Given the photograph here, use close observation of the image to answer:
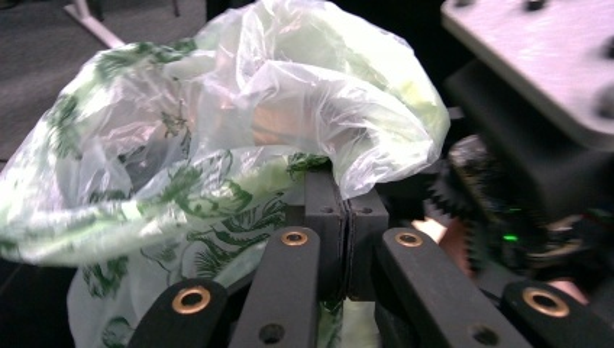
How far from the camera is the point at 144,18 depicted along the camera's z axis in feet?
6.112

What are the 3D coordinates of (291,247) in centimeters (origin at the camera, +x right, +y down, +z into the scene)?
(-0.3, 1.7, 7.2)

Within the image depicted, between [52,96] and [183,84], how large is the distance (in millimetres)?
1595

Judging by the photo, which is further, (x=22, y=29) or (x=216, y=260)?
(x=22, y=29)

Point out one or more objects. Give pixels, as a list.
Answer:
- plastic bag (239,145)

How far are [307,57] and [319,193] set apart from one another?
7.9cm

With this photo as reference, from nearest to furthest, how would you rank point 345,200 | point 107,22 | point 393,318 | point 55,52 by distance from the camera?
1. point 393,318
2. point 345,200
3. point 55,52
4. point 107,22

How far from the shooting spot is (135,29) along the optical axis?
1777 mm

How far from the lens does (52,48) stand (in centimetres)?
153.4

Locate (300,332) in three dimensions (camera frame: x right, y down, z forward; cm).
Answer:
(-0.1, 2.6, 5.1)

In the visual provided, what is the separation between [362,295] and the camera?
92 mm

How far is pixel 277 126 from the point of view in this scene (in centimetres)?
13.1

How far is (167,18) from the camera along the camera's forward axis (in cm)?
191.6

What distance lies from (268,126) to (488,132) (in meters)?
0.082

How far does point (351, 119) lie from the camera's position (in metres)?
0.110

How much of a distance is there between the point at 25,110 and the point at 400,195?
1677 millimetres

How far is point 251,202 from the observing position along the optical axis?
0.128 m

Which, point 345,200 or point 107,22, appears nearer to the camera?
point 345,200
